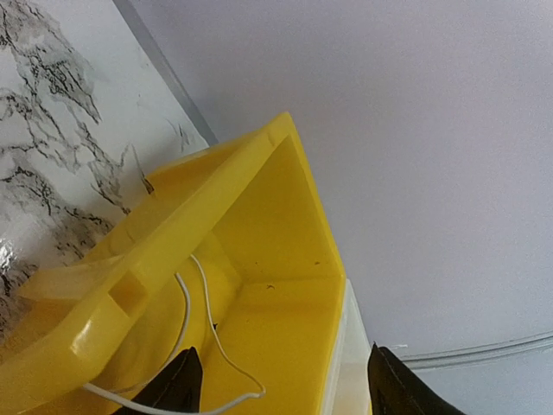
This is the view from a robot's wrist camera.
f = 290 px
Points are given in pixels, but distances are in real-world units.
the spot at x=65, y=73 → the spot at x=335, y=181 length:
21.7 centimetres
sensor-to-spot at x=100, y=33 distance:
12.4 centimetres
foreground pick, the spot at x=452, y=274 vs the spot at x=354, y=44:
the spot at x=354, y=44
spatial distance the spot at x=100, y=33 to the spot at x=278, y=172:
13.5 centimetres
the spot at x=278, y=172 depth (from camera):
15.4 centimetres
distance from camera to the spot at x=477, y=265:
30.2 centimetres
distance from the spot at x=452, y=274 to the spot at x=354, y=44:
29.7 centimetres
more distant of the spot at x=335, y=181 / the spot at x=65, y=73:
the spot at x=335, y=181
